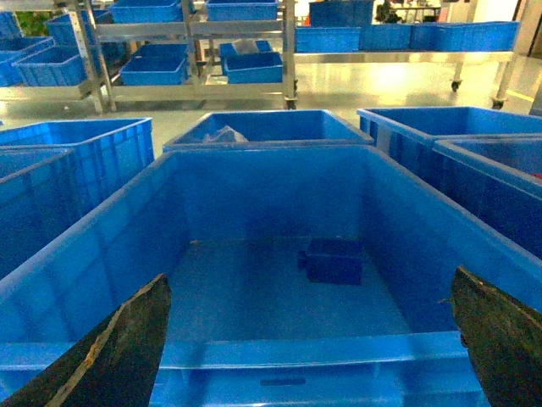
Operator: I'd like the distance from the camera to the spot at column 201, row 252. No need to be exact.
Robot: 0.54 m
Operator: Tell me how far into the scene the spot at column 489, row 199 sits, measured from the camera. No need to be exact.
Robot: 0.41 m
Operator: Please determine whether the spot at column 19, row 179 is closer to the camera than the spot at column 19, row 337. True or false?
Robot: False
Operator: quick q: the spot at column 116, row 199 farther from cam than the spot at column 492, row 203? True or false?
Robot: False
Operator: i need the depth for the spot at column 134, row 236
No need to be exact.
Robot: 0.36 m
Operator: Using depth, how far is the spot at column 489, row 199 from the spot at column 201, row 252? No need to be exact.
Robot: 0.41 m
